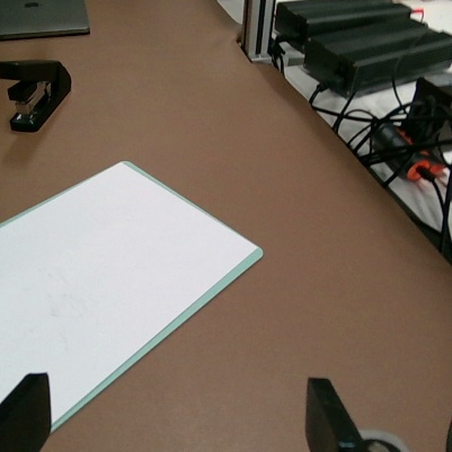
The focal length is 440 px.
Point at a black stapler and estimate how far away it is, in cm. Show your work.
Position in the image: (42, 88)
Endpoints: (32, 60), (35, 130)
Size in pixels = sqrt((35 - 32)^2 + (130 - 60)^2) = 70 px
True size: about 9.0 cm
Depth = focal length * true size / size in pixels = 440 * 9.0 / 70 = 56.6 cm
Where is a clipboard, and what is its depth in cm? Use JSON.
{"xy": [67, 291], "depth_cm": 39.0}
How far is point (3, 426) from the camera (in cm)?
11.6
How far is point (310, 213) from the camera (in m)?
0.479
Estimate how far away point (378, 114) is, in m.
0.662
